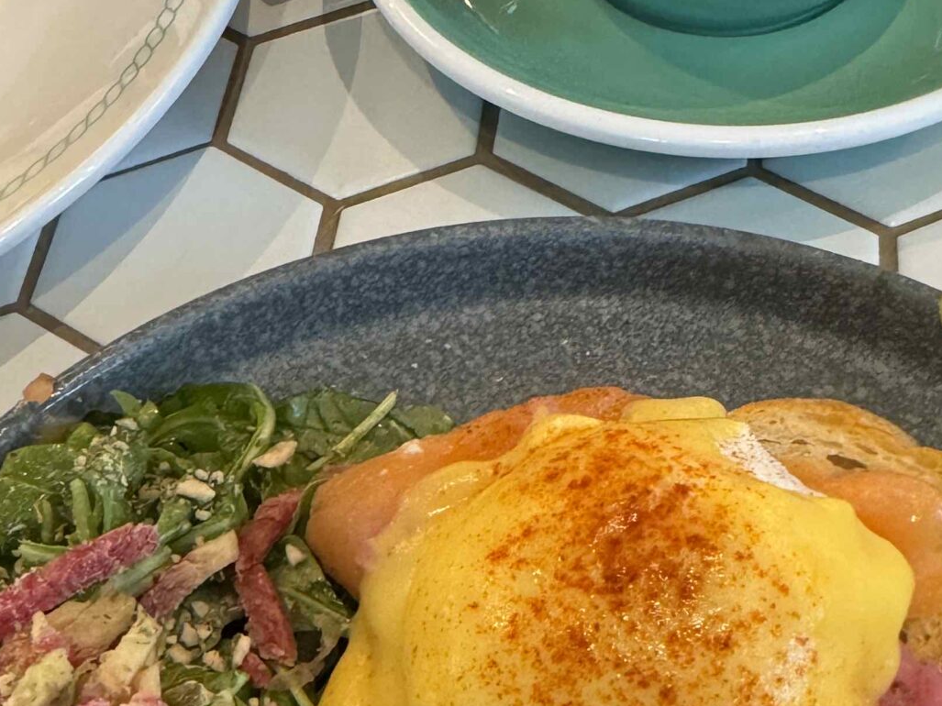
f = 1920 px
Order the smoked salmon slice at pixel (410, 463) and the teal saucer at pixel (720, 87) by distance to the camera: which is closest?
=> The smoked salmon slice.
